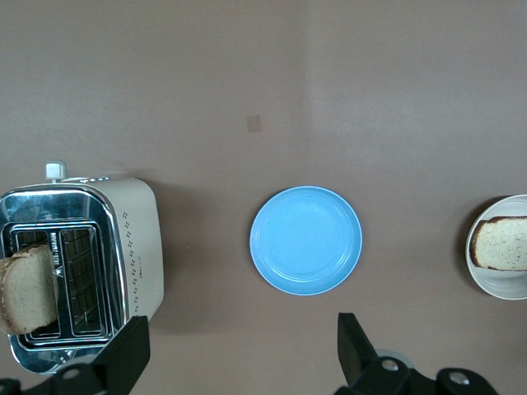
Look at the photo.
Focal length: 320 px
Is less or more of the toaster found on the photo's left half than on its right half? more
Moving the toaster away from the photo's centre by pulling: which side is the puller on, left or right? left
